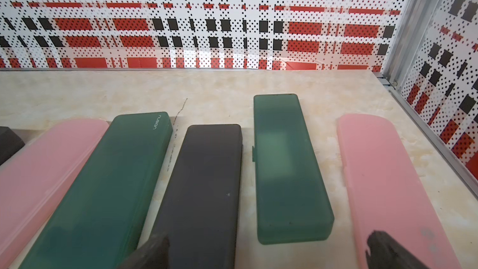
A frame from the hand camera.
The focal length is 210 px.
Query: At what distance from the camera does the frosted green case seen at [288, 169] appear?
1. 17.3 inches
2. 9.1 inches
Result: 2
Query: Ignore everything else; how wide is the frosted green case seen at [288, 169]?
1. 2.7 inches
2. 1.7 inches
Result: 1
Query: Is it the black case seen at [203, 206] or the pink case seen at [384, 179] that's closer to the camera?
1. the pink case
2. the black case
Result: 2
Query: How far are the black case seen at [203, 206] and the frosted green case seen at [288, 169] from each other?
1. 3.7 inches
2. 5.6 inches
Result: 1
